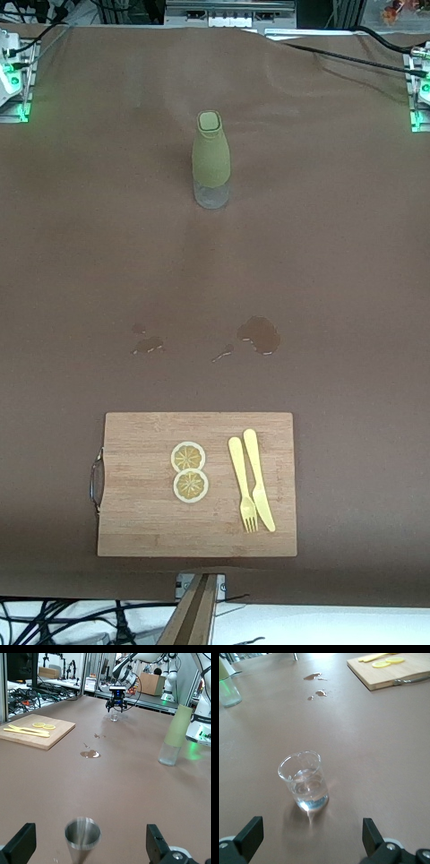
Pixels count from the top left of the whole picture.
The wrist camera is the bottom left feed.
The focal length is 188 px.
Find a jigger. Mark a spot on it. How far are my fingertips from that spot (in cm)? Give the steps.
Where the fingertips would meet: pixel (92, 827), depth ≈ 16.4 cm
Jigger: pixel (82, 839), depth ≈ 25.7 cm
Ahead = object depth - fingertip depth = 25.7 - 16.4 = 9.3 cm
Right of the fingertips ≈ -1.9 cm
Down from the fingertips ≈ 5.2 cm
Distance = √(ahead² + right² + down²) = √(9.3² + (-1.9)² + 5.2²) = 10.8 cm
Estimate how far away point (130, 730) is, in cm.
110.2
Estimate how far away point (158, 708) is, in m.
2.384
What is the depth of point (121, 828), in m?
0.411
